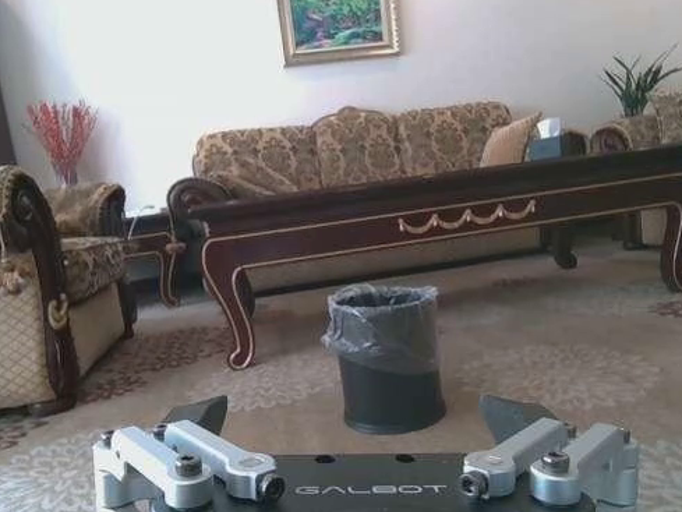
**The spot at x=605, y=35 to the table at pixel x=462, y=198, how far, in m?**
Best guess: 3.06 m.

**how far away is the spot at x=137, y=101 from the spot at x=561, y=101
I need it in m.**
Just about 2.92 m.

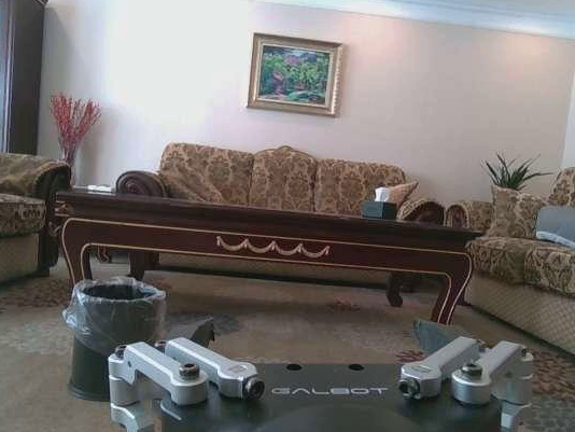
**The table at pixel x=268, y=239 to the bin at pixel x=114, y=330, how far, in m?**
Best guess: 0.75 m.

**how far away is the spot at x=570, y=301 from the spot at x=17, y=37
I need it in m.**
Just about 4.04 m.

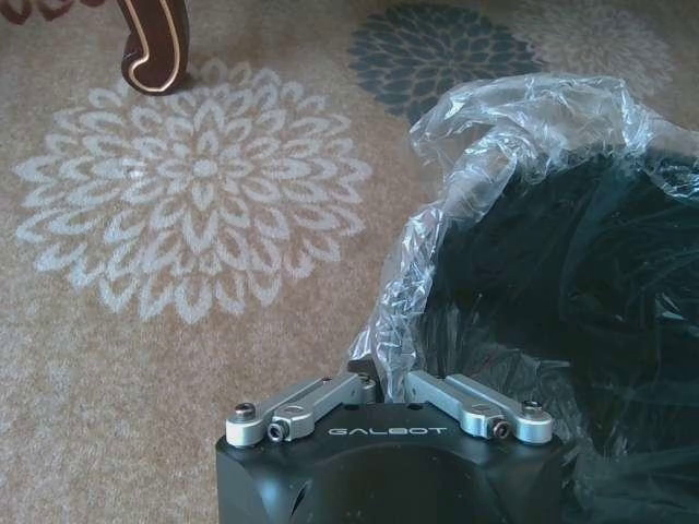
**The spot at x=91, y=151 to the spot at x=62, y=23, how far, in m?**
Best guess: 0.28 m.

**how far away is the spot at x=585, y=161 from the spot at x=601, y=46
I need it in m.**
Just about 0.88 m.

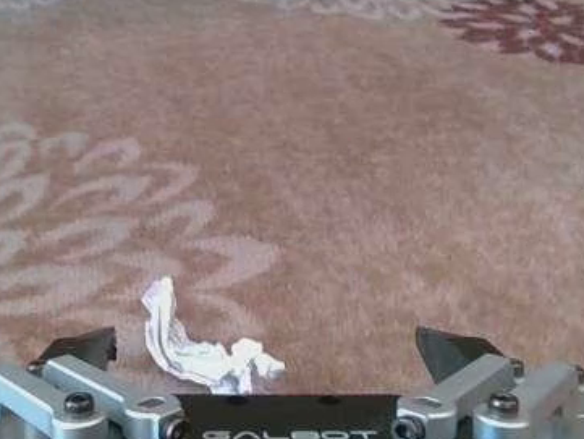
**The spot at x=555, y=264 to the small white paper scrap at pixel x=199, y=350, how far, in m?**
Best guess: 0.19 m.

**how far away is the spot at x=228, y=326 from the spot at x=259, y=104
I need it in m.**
Just about 0.25 m.

